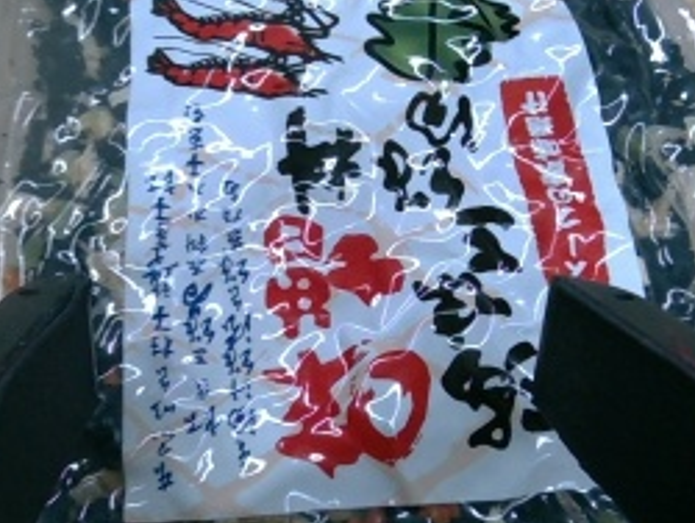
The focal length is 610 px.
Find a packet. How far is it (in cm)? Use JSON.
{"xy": [321, 140], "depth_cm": 12.4}
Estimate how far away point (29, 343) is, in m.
0.073
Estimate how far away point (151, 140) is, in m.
0.125
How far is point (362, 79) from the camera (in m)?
0.129
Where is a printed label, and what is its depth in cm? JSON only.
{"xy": [371, 176], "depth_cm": 12.2}
